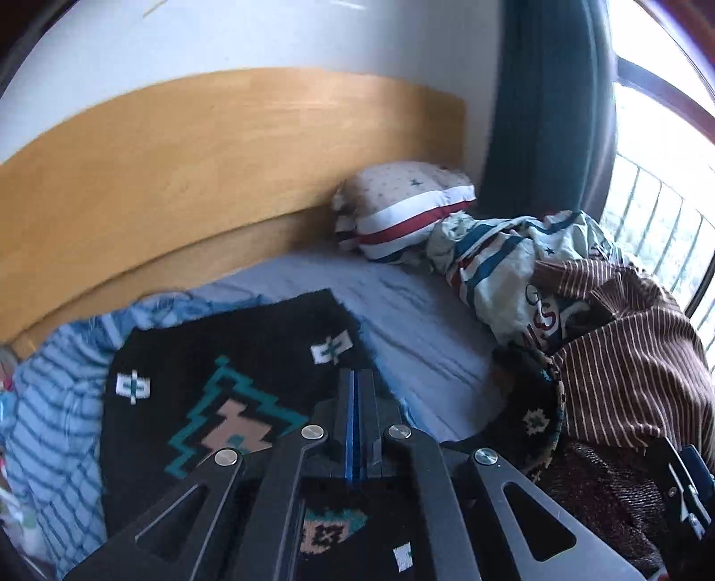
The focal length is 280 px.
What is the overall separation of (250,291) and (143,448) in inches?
15.15

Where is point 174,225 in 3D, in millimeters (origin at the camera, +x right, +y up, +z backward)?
(-367, 157, -464)

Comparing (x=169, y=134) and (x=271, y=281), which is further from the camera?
(x=271, y=281)

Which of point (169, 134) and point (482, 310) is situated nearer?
point (169, 134)

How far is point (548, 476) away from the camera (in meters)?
0.246

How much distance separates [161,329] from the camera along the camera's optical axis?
0.416 meters

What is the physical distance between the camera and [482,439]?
13.61 inches

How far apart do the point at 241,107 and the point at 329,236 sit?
16.60 inches

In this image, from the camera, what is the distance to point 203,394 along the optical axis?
1.176ft

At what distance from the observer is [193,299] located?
1.654 ft

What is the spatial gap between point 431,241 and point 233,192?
1.507ft

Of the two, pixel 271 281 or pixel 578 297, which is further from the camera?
pixel 271 281

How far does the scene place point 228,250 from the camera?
585 millimetres

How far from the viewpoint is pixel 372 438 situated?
0.256 ft

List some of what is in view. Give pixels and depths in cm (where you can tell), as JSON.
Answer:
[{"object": "pillow", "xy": [402, 206], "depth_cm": 58.6}, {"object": "light blue striped cloth", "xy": [49, 402]}, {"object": "wooden headboard", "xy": [178, 179], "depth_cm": 41.4}, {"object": "crumpled printed sheet", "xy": [500, 268], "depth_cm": 49.9}]

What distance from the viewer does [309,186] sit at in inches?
24.06

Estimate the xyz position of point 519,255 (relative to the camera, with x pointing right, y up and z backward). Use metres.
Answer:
(0.336, 0.094, -0.480)

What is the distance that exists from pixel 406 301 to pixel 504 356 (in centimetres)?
23.6
